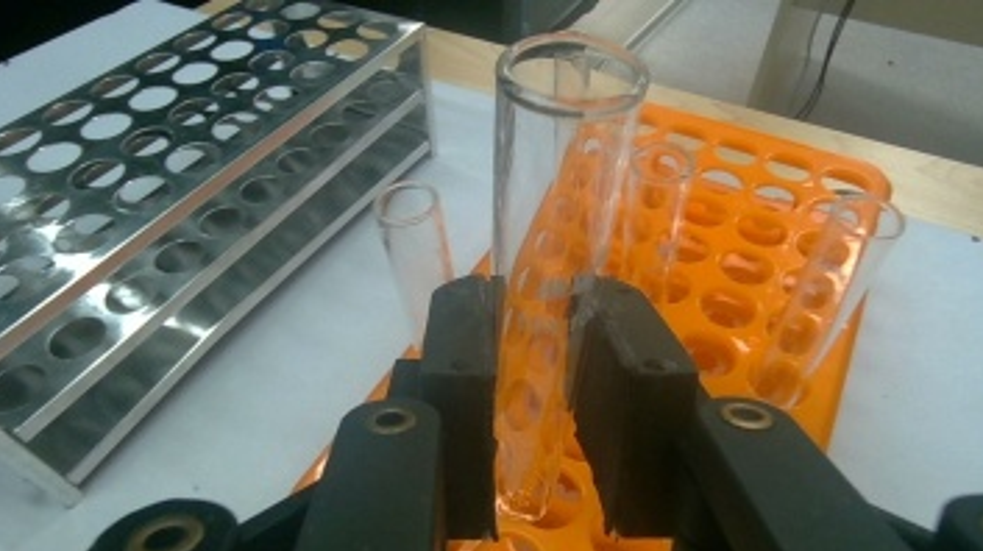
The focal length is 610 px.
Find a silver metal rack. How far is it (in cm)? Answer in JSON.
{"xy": [115, 224], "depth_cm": 19.9}
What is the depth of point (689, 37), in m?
1.948
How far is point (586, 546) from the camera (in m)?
0.153
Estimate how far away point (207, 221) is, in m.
0.243
